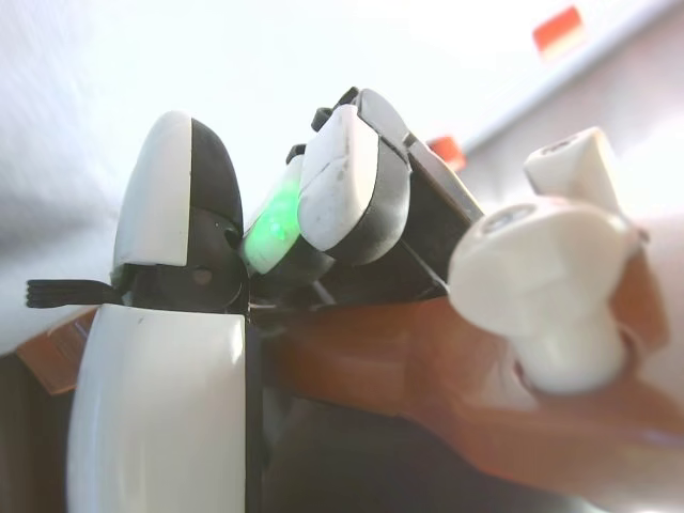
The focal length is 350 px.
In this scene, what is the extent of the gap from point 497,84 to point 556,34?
7.9 cm

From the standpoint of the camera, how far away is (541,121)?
0.37m

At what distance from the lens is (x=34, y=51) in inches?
4.59

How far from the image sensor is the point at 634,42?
304 mm

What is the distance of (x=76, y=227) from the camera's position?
24.0cm

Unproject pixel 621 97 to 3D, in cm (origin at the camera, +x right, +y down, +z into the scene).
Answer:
(24.2, -15.7, 31.9)

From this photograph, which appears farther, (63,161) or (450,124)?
(450,124)

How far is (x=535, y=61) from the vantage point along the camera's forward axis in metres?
0.29

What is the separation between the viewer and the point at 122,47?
0.13 metres

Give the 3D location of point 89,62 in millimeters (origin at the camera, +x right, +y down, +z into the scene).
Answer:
(-104, -78, 130)

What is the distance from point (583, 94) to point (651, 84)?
0.06 metres

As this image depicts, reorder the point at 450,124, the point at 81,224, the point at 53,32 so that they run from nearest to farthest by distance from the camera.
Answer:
the point at 53,32 < the point at 81,224 < the point at 450,124

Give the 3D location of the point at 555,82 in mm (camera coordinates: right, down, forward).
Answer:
(197, -187, 351)

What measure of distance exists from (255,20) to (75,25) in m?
0.07

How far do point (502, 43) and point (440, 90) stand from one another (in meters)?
0.05

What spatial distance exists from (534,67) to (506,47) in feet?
0.23

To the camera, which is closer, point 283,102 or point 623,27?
point 283,102

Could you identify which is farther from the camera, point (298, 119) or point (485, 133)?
point (485, 133)

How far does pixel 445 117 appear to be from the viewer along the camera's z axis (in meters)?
0.33

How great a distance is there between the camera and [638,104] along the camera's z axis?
31.1cm

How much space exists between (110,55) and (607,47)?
0.39m

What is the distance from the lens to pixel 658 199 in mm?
335

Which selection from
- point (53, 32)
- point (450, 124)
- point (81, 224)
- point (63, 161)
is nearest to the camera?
point (53, 32)
